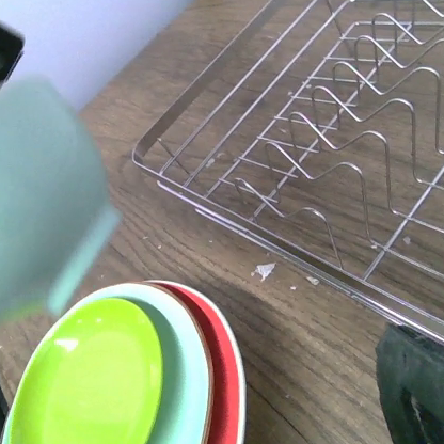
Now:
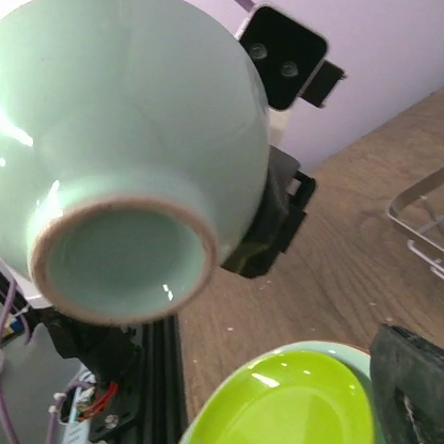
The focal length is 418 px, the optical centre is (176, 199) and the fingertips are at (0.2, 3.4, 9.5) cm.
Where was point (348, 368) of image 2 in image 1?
[132, 302]
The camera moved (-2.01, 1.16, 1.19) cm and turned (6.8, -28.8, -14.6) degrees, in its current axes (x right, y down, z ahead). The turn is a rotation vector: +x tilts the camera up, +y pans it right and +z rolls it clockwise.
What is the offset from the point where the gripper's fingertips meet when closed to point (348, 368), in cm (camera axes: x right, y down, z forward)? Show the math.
Same point in image 1: (132, 302)
Lens distortion: small, but the point shifts too little to triangulate reliably
Estimated depth ≈ 29.8 cm
Right of the camera ≈ 12.4 cm
Down from the camera ≈ 12.2 cm
From the fingertips = (right, down, depth) - fingertips = (12.4, 12.2, 29.8) - (0.2, 3.4, 9.5) = (12.2, 8.8, 20.3) cm
Between the fingers? no
